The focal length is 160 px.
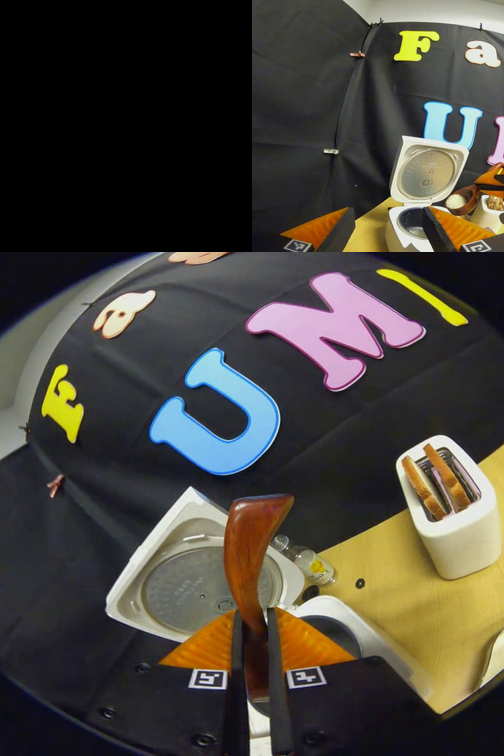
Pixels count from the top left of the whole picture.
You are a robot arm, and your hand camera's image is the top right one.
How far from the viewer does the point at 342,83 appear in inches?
39.05

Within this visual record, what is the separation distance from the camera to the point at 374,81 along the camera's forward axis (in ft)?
3.23

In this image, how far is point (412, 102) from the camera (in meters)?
0.90

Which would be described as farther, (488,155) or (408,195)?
(488,155)

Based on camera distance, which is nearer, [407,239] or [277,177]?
[407,239]

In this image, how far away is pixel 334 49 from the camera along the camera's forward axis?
87.6 cm

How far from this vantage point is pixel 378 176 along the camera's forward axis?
0.93 m

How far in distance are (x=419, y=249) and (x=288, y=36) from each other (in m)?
1.02

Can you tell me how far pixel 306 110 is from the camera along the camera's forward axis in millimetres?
788

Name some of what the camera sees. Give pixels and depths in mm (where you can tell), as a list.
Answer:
- wooden spoon (462, 200)
- white chopstick holder (487, 216): 390 mm

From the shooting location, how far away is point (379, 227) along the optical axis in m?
0.50

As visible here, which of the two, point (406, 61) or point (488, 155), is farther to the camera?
point (406, 61)

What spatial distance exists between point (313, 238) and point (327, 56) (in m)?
0.98

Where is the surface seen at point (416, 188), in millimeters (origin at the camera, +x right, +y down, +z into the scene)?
(124, 227, 464)

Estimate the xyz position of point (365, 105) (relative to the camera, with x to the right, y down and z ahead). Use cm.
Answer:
(-8.3, -14.9, 102.3)

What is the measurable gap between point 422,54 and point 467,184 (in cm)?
94.2

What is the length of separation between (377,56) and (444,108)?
0.62 metres

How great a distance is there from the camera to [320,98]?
2.826ft
